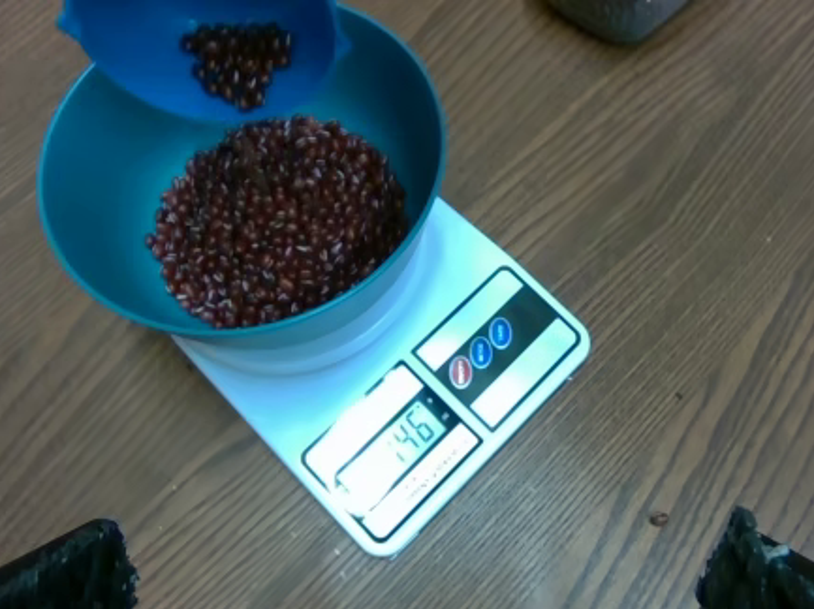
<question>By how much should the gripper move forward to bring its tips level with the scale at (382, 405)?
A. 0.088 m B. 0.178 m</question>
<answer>B</answer>
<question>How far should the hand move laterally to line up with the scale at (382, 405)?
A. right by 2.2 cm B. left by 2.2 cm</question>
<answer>B</answer>
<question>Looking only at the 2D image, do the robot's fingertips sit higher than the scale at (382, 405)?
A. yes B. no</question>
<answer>B</answer>
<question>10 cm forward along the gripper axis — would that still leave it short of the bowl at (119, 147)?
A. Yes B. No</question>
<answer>A</answer>
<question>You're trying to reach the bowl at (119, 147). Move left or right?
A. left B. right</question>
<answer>A</answer>
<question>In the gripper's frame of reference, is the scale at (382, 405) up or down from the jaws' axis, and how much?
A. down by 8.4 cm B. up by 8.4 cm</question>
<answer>A</answer>
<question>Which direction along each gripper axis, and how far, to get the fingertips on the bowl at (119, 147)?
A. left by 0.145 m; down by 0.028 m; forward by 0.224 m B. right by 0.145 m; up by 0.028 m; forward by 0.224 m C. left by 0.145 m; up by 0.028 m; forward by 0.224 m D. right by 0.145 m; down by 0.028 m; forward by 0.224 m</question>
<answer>C</answer>
